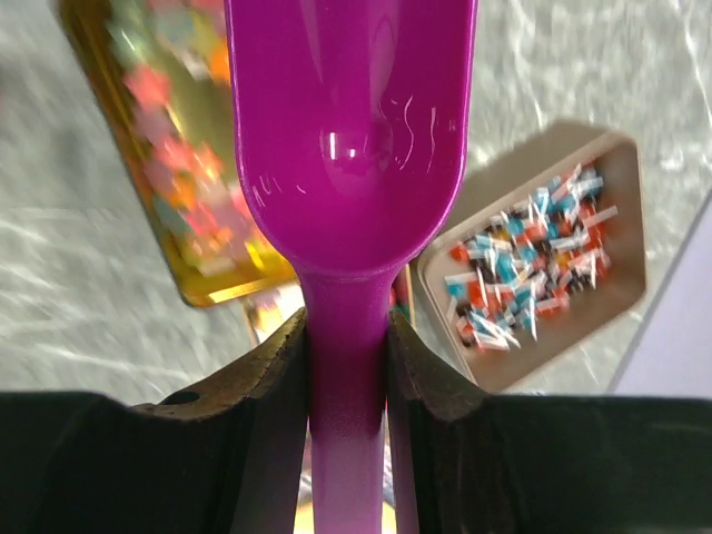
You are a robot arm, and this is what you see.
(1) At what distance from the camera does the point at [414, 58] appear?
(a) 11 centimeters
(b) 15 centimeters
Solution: (a) 11 centimeters
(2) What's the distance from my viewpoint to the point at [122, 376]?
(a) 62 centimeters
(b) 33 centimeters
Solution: (b) 33 centimeters
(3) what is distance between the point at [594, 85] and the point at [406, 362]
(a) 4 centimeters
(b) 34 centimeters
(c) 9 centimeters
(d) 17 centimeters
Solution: (b) 34 centimeters
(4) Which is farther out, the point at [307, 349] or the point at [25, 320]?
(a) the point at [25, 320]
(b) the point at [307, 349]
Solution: (a) the point at [25, 320]
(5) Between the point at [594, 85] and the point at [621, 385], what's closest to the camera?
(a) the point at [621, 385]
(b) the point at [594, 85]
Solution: (b) the point at [594, 85]
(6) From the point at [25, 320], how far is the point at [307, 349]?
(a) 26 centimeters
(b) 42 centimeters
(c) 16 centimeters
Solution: (a) 26 centimeters
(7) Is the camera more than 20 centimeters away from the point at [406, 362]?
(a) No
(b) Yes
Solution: (a) No
